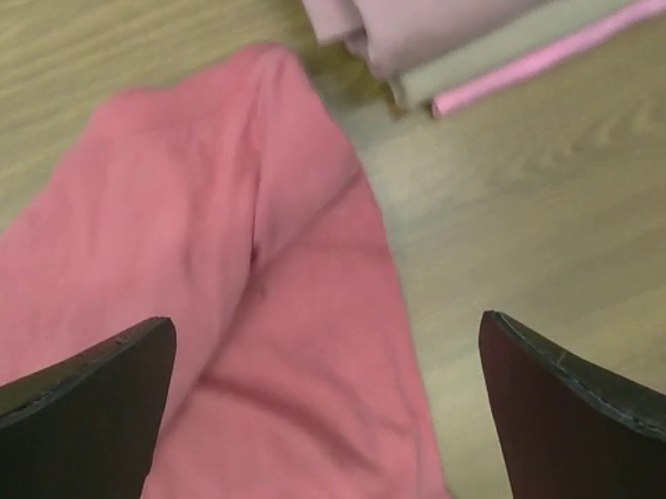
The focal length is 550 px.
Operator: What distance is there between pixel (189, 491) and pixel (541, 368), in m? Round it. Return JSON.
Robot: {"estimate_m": 0.24}
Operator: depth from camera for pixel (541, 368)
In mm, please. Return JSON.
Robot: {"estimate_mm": 104}
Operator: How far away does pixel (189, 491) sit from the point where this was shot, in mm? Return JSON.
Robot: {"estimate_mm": 283}
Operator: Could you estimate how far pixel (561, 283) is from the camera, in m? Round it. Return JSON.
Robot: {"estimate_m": 0.29}
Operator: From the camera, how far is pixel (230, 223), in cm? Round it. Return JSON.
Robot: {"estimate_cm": 27}
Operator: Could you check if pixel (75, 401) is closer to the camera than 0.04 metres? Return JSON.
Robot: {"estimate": false}
